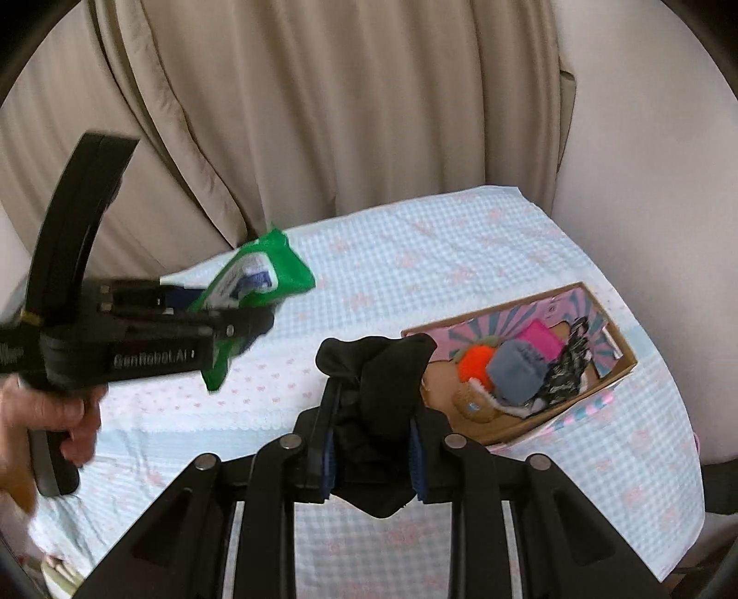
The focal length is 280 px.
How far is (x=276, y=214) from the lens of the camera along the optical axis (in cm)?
77.1

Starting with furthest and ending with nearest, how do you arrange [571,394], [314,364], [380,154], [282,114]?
[380,154], [282,114], [314,364], [571,394]

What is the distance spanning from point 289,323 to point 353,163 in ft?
1.618

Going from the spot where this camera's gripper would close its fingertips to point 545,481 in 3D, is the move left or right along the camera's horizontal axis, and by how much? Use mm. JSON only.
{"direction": "right", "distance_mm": 47}

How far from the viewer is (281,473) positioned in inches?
2.54

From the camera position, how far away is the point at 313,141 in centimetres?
69.2

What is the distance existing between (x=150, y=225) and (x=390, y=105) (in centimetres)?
80.5

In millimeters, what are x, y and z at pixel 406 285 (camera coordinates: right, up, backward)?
(75, 52, -552)

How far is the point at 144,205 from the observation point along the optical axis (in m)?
0.619

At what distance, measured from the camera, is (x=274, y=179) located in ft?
2.282

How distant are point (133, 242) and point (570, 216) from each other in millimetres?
1462

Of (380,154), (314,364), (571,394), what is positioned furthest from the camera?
(380,154)

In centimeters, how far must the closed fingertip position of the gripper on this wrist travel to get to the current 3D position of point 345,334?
37.8

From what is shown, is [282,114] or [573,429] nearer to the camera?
[573,429]

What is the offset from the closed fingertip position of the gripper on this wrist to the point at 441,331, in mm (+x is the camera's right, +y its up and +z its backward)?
(99, 10, -249)

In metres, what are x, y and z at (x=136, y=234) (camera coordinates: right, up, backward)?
(-0.773, 0.259, -0.683)

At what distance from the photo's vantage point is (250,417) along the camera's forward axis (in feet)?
1.402

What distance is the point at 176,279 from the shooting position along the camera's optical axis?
2.460ft

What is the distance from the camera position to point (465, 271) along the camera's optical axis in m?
0.546

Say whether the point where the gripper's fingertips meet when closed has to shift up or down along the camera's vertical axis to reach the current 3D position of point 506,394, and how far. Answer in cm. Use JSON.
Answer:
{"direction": "down", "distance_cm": 6.8}

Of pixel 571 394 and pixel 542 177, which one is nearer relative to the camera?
pixel 571 394

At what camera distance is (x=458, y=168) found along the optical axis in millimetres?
765

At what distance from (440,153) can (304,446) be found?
33.94 inches

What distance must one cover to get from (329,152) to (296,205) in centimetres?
18.5

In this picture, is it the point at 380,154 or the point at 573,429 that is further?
the point at 380,154

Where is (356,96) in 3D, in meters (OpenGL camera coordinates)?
(-0.029, 0.564, -0.586)

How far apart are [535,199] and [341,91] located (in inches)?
28.28
